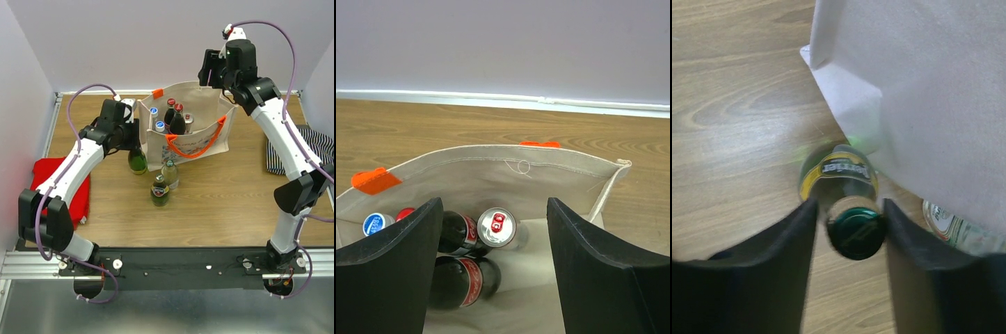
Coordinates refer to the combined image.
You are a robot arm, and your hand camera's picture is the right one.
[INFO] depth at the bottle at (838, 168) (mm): 176
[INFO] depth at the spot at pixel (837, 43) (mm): 213
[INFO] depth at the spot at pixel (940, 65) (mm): 124
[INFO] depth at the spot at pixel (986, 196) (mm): 111
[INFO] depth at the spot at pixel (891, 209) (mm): 121
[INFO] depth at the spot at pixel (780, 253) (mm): 79
